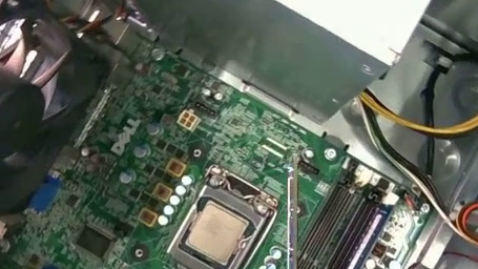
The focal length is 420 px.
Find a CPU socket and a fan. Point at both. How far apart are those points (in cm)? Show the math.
CPU socket: at (226, 224), depth ≈ 26.7 cm
Fan: at (9, 107), depth ≈ 16.6 cm
Gap in the image plane ≈ 9.8 cm
Depth gap = 26.7 − 16.6 = 10.1 cm
Distance = √(gap in the image plane² + depth gap²) = √(9.8² + 10.1²) = 14.1 cm
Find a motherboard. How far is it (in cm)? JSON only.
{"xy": [140, 265], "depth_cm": 27.1}
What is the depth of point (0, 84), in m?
0.162
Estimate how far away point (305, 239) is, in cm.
26.9
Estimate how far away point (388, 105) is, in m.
0.291
